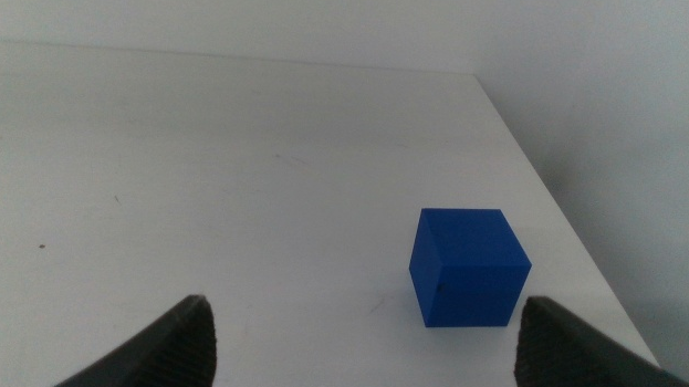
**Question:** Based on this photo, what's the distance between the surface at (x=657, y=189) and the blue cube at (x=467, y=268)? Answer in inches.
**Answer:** Around 12.2 inches.

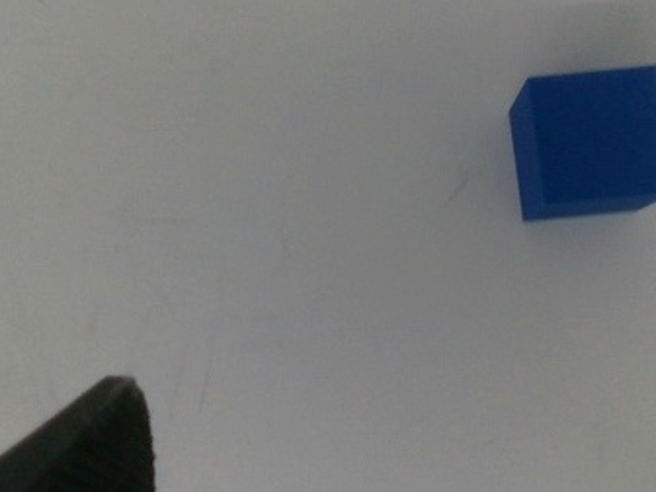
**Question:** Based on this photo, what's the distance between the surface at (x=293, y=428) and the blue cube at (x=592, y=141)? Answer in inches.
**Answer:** Around 6.5 inches.

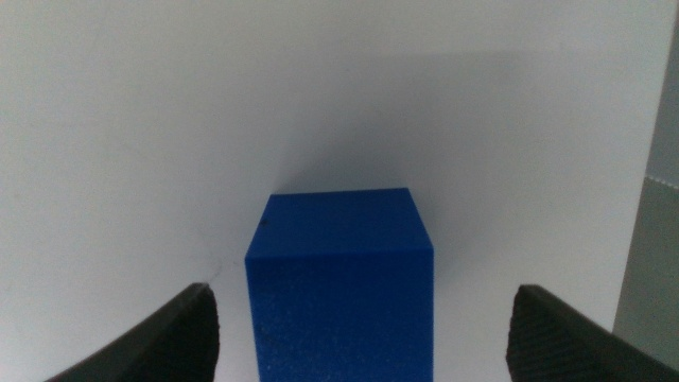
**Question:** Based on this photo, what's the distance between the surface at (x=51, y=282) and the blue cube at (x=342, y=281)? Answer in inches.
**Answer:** Around 5.0 inches.

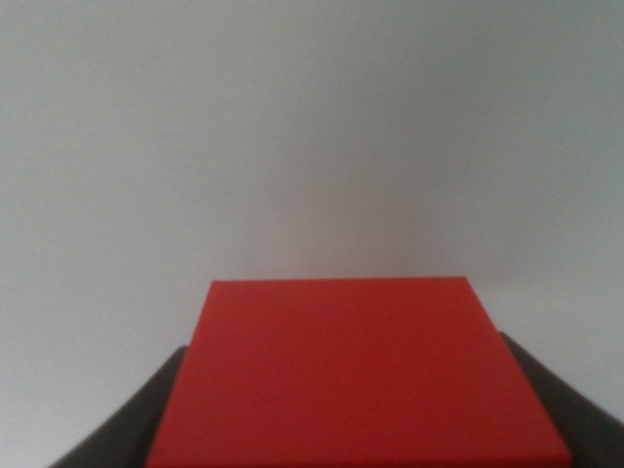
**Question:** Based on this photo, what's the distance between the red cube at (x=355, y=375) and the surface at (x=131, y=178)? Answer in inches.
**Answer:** Around 3.2 inches.

